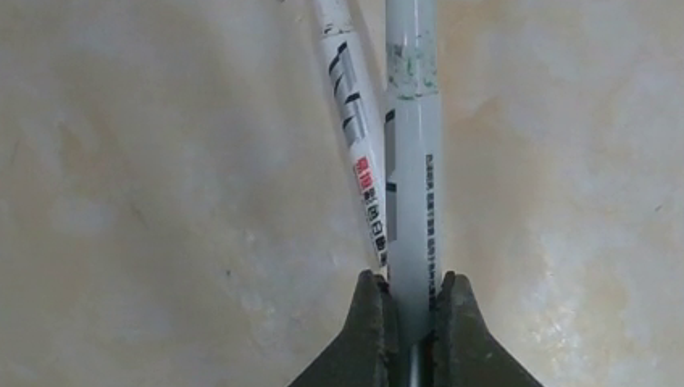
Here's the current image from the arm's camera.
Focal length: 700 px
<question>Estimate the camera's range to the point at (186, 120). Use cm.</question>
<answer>Maybe 19.8 centimeters.</answer>
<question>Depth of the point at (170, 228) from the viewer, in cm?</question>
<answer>Roughly 20.5 centimeters.</answer>
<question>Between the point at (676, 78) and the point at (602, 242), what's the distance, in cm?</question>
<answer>Estimated: 4.8 centimeters.</answer>
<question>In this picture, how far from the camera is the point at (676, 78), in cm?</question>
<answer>Roughly 17.5 centimeters from the viewpoint.</answer>
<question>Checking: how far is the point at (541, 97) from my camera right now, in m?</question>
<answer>Looks like 0.181 meters.</answer>
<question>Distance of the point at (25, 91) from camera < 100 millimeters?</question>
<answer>No</answer>
